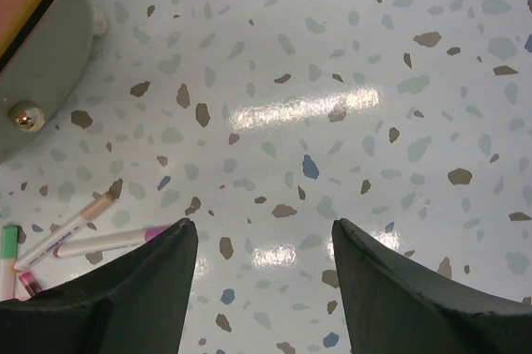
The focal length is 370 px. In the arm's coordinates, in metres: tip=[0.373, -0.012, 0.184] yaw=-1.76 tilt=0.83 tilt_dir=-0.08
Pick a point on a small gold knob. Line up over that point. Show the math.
Small gold knob: pixel (26, 115)
Spot straight below the gripper: (288, 192)
Error right in the image: about -0.190 m
Error up in the image: about 0.059 m
Image right, in the arm's axes = (cos(yaw), sin(yaw)) = (cos(-1.76), sin(-1.76)) = (-0.188, -0.982)
Image up, in the arm's axes = (-sin(yaw), cos(yaw)) = (0.982, -0.188)
Move = error right * image right + error up * image up = -0.190 * (-0.188, -0.982) + 0.059 * (0.982, -0.188) = (0.094, 0.175) m
New position = tip + move = (0.373, -0.012) + (0.094, 0.175) = (0.467, 0.163) m
Length of the move = sqrt(0.094^2 + 0.175^2) = 0.199 m
Lined up before moving (within 0.02 m)? 0.199 >= 0.02, so no
